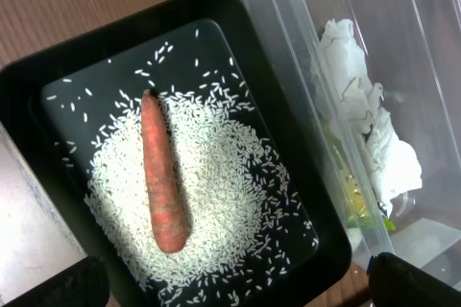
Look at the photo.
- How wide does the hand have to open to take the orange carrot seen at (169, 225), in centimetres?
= 2.1
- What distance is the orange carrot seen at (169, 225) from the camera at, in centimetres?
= 24.9
